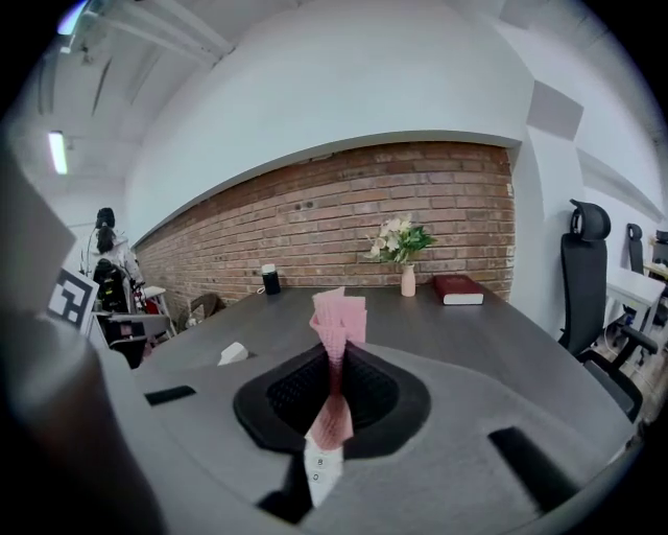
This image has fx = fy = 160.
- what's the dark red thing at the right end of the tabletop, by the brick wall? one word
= Book
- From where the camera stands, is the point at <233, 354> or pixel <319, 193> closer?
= point at <233, 354>
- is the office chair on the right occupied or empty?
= The chair is empty.
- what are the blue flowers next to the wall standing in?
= They're white/cream, not blue, and they're in a pale pink vase.
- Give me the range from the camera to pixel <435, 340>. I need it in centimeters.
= 34.3
